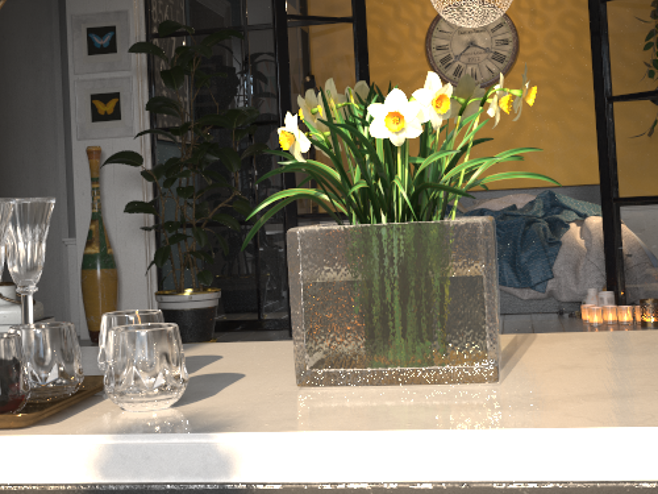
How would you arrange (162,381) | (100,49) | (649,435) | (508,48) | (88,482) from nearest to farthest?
(649,435) < (88,482) < (162,381) < (100,49) < (508,48)

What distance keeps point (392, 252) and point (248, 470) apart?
0.31 m

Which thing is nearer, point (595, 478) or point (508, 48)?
point (595, 478)

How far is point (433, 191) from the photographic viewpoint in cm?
128

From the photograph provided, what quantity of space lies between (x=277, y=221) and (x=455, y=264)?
5612 mm

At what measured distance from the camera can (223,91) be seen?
22.5ft

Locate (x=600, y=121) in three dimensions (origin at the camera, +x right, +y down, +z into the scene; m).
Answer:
(1.51, -0.70, 6.51)

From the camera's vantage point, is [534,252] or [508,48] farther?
[508,48]

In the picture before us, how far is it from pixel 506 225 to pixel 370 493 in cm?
632

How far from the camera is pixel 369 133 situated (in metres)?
1.34

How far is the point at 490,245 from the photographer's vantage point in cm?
123

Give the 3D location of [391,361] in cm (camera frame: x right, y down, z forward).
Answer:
(7, 12, 125)

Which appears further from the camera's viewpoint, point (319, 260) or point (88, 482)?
point (319, 260)

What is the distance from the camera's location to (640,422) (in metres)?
1.01

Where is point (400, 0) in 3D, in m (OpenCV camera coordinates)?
(0.58, -1.98, 9.30)

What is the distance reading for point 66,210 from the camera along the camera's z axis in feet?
23.5

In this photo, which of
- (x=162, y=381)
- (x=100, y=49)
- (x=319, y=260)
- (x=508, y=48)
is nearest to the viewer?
(x=162, y=381)

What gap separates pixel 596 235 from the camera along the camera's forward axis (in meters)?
7.02

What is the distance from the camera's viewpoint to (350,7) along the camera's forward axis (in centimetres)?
663

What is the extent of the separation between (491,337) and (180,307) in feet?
16.4

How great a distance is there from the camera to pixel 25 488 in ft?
3.49

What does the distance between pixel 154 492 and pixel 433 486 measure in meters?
0.25

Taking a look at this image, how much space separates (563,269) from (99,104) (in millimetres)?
2902
